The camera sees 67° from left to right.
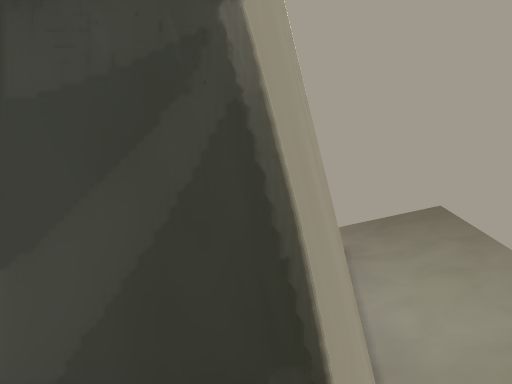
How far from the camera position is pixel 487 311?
1928mm

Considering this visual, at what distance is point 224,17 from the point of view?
644mm

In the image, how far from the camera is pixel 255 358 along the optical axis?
1.184ft

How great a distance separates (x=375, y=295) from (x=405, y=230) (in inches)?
49.99

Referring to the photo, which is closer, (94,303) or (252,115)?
(94,303)

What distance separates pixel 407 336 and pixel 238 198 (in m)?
1.782

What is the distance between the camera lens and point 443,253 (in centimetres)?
276.5

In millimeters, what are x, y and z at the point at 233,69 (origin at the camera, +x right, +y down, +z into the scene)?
(-36, -193, 612)

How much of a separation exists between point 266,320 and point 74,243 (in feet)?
1.053

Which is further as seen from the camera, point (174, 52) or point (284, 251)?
point (284, 251)

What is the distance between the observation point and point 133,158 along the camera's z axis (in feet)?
0.718

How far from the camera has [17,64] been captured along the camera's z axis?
0.146m

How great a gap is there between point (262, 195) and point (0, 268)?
492mm

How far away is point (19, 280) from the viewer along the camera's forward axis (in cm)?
12.5

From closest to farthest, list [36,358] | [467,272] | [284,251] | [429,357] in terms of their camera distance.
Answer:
1. [36,358]
2. [284,251]
3. [429,357]
4. [467,272]

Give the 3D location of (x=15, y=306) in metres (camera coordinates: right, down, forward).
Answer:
(-0.075, 0.036, 0.121)

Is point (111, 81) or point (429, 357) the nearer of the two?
point (111, 81)

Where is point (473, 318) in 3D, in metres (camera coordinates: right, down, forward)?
(1.066, 0.620, 1.900)

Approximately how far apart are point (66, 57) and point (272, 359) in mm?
361

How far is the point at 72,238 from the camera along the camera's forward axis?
15.4 centimetres

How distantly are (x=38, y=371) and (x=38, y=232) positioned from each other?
0.046 meters

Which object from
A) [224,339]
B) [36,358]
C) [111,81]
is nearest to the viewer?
[36,358]

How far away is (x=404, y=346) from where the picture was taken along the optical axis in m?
1.823
